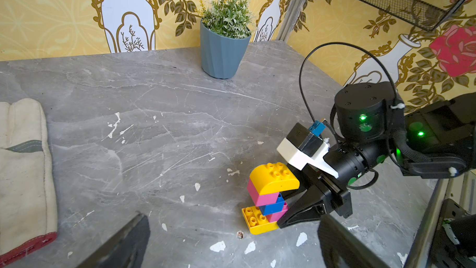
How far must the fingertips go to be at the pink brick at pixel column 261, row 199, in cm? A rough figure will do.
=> 13 cm
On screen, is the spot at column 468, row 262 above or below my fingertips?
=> below
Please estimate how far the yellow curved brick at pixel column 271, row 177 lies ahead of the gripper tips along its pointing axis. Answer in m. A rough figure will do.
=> 0.10 m
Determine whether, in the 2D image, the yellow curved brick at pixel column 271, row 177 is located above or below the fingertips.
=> above
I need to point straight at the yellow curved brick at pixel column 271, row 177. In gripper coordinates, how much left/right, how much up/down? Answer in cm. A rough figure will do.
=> 5 cm right, 6 cm down
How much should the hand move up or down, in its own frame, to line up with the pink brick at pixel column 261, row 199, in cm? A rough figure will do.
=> 8 cm down
